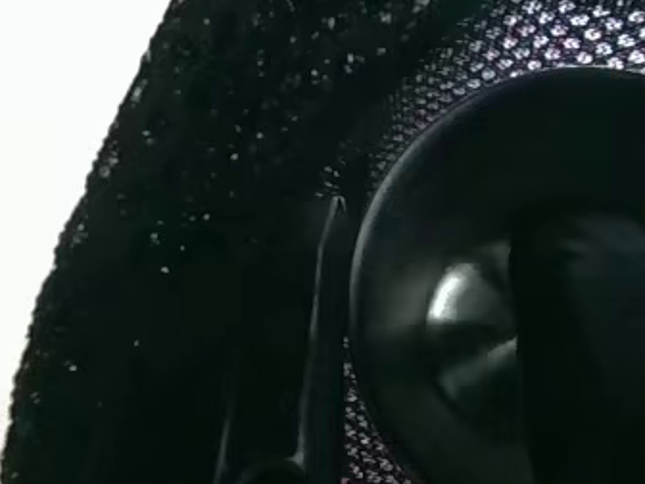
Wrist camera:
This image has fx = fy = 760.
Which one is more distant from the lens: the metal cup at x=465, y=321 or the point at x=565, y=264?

the metal cup at x=465, y=321

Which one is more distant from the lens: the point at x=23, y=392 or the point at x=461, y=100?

the point at x=461, y=100

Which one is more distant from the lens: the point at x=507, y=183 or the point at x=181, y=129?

the point at x=507, y=183

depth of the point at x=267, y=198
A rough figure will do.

80 mm

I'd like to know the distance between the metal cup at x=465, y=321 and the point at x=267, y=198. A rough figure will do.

36 mm

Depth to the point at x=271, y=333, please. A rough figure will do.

68 mm

